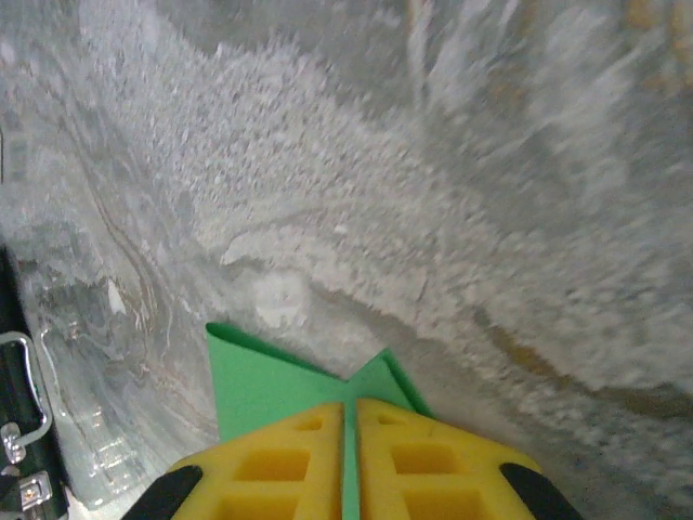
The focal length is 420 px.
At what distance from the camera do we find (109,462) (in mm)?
280

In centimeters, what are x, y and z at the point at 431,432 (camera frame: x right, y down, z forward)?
(1.5, 3.0, 7.4)

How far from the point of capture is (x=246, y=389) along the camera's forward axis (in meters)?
0.126

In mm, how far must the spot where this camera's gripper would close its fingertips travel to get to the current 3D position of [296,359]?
24

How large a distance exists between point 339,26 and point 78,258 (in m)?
0.220

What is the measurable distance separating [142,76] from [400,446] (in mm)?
137

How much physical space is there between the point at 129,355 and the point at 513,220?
7.91 inches

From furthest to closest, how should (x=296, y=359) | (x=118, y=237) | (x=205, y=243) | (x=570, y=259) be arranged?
(x=118, y=237), (x=205, y=243), (x=296, y=359), (x=570, y=259)

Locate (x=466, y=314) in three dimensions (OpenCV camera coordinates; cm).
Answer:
(2.0, 0.9, 7.2)

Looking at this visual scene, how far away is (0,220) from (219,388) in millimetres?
391

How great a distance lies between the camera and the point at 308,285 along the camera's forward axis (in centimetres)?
10.0

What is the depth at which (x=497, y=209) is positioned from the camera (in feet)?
0.213

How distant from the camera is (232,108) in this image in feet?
0.352

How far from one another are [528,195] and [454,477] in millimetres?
42

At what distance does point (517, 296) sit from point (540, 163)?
20 mm

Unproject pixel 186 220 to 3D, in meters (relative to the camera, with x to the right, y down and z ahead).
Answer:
(-0.052, -0.013, 0.136)

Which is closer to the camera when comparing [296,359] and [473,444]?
[473,444]

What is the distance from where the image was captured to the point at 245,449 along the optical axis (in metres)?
0.070

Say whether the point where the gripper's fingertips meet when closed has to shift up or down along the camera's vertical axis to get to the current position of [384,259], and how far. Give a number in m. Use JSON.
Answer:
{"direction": "up", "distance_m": 0.036}

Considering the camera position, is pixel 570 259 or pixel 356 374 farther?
pixel 356 374

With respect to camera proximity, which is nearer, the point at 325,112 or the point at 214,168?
the point at 325,112

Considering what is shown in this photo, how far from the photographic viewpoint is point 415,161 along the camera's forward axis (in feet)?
0.241

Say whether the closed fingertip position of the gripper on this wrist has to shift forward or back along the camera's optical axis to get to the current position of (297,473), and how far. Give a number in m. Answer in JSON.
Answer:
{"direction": "back", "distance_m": 0.021}

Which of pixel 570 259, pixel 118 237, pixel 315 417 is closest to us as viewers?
pixel 570 259

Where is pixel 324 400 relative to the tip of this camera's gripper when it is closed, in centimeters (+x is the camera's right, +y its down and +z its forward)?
(-0.7, -0.2, 0.9)

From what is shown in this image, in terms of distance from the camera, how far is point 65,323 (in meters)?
0.291

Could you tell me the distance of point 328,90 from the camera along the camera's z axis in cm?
8.4
